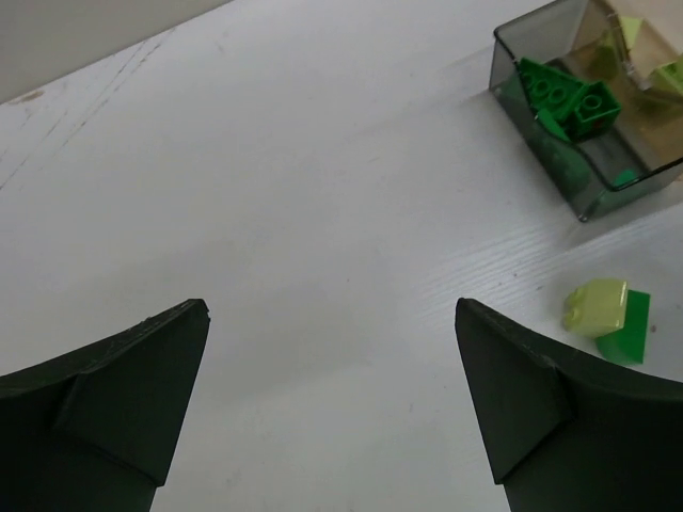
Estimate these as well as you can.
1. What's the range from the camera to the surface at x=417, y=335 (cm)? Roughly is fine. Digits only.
32
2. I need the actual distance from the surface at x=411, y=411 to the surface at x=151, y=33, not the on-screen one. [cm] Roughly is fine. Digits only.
50
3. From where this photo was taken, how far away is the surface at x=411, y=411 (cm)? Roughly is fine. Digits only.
31
